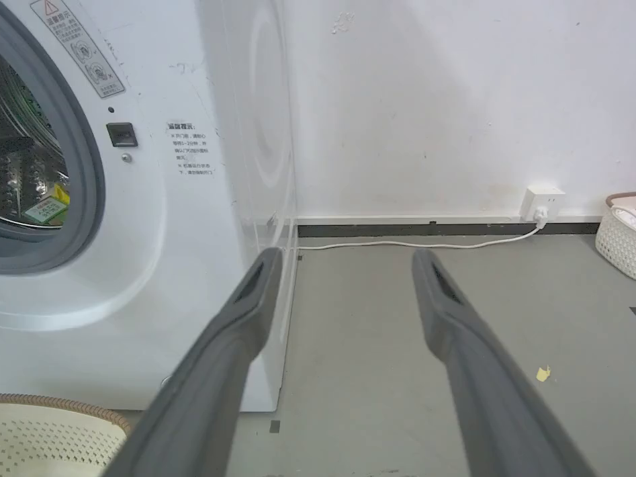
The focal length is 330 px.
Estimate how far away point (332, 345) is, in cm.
68.7
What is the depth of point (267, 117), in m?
0.478
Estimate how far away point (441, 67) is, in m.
0.737
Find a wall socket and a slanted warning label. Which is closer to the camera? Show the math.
Wall socket: at (543, 195), depth ≈ 89.5 cm
Slanted warning label: at (89, 66), depth ≈ 26.3 cm
Comparison: 26.3 < 89.5
Closer: slanted warning label
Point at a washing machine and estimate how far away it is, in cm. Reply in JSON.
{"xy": [101, 121], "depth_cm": 29.0}
